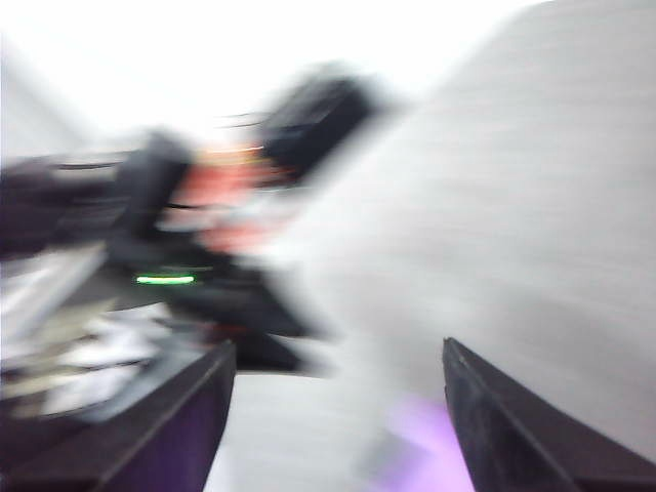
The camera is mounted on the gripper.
range to pixel column 510, row 474: 8.5 centimeters
pixel column 379, row 309 or pixel column 257, row 324 in front: pixel column 257, row 324
depth difference (pixel column 434, row 190 farther than pixel column 275, row 473): 13.2 centimeters
